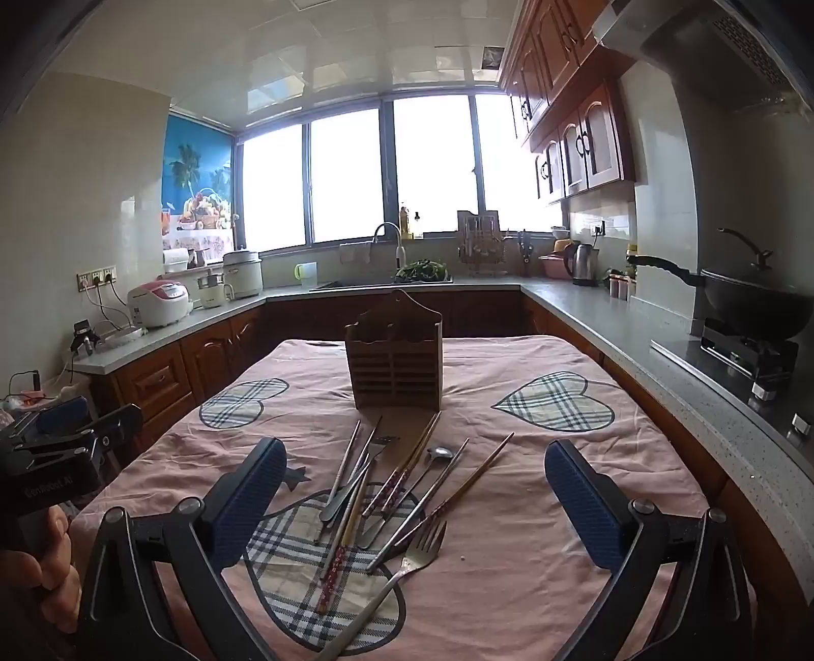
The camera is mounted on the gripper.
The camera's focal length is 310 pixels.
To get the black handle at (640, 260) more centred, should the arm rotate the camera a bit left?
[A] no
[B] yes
[A]
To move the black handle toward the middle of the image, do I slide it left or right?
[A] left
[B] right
[A]
